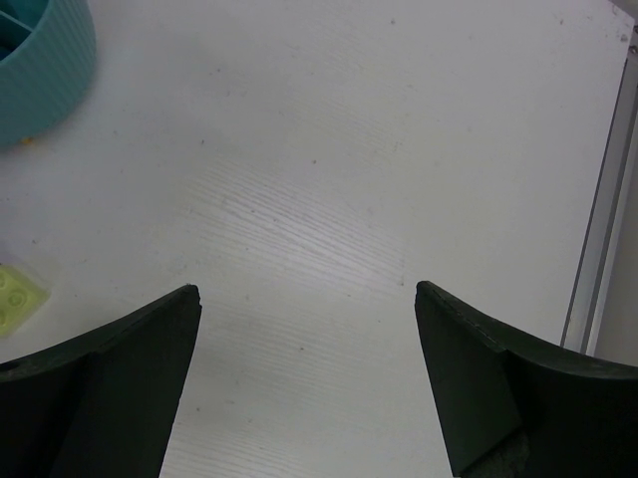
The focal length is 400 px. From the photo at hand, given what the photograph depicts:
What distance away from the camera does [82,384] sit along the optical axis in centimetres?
7.6

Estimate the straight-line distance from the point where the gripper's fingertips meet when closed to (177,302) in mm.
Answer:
47

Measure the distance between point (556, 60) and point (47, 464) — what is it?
0.50 m

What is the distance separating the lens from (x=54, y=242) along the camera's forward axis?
260mm

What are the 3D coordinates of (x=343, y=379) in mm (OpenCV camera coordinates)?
(17, 108, 308)

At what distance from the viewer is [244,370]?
28.7cm

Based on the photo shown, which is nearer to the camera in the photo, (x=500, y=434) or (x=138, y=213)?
(x=500, y=434)

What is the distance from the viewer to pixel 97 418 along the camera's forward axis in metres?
0.08

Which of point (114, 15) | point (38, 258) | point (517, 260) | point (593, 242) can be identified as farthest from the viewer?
point (593, 242)

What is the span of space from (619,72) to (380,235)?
351 millimetres

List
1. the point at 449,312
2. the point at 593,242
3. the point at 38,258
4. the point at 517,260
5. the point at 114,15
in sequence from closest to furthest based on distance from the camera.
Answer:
the point at 449,312, the point at 38,258, the point at 114,15, the point at 517,260, the point at 593,242

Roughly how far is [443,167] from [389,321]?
5.69 inches

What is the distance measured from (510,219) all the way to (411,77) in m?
0.16

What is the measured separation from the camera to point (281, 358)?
0.30m

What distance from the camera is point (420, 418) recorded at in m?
0.32

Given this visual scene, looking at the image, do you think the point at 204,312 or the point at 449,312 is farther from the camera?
the point at 204,312

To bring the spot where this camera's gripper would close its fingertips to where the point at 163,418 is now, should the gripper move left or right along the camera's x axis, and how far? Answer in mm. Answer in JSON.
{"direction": "left", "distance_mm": 41}

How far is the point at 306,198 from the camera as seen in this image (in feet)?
1.03

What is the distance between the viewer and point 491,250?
359 mm

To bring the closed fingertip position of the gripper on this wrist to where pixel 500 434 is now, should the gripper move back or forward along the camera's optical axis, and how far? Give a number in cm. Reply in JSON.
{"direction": "back", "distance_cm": 7.0}

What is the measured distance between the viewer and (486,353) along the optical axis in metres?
0.08

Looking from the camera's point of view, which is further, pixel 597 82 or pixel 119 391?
pixel 597 82

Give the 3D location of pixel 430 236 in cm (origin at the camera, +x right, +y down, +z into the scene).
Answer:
(9.4, -0.5, 34.2)

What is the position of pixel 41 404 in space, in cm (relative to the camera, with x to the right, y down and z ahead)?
(-4.7, 2.7, 6.5)

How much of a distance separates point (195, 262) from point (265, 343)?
79mm

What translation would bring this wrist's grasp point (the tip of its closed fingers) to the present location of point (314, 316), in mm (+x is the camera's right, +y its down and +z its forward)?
(0, 38, 157)

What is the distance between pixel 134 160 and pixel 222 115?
0.07 meters
